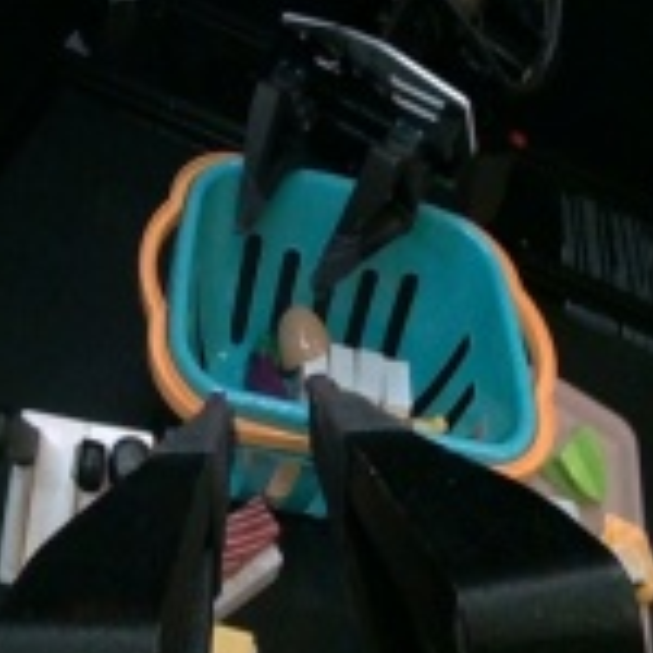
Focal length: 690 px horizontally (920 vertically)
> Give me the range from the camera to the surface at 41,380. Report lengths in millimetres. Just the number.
474
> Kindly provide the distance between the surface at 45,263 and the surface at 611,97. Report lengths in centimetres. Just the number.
61.4
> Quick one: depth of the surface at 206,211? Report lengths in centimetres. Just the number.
48.5
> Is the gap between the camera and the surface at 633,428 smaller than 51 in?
yes
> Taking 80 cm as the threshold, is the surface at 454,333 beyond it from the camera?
no
